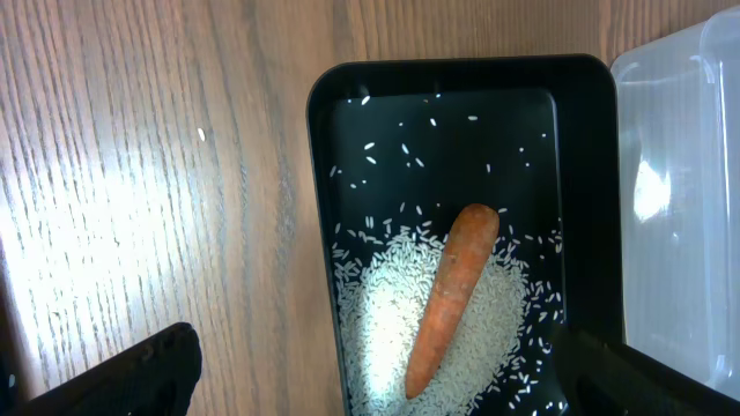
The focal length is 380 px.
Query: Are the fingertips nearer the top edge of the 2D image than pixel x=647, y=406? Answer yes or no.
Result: Yes.
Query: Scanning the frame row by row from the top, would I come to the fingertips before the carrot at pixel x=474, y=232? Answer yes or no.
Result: No.
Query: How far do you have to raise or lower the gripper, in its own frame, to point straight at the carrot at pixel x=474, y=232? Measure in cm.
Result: Down 3.8 cm.
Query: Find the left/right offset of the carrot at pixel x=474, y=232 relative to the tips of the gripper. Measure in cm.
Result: Right 6.1 cm.
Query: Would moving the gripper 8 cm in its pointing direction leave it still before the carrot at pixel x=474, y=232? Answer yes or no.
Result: Yes.
